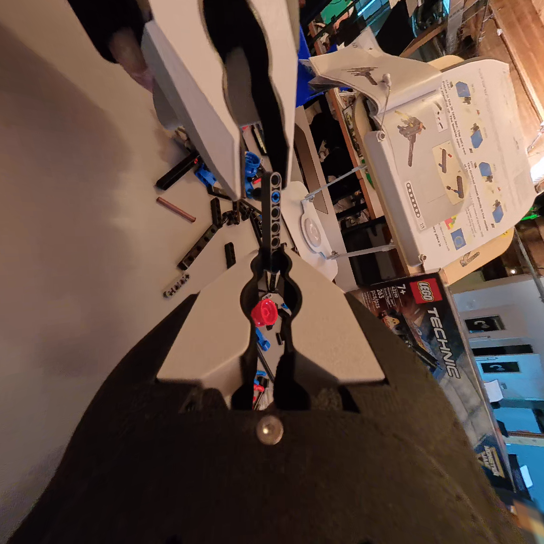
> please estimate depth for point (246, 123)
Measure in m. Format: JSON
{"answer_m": 0.137}
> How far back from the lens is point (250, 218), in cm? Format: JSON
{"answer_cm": 32.5}
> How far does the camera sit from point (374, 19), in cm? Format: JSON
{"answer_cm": 484.5}
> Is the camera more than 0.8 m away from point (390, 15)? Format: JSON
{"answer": true}
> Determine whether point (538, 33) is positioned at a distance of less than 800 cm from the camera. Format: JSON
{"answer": true}
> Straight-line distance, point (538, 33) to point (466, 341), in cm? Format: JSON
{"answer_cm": 688.7}
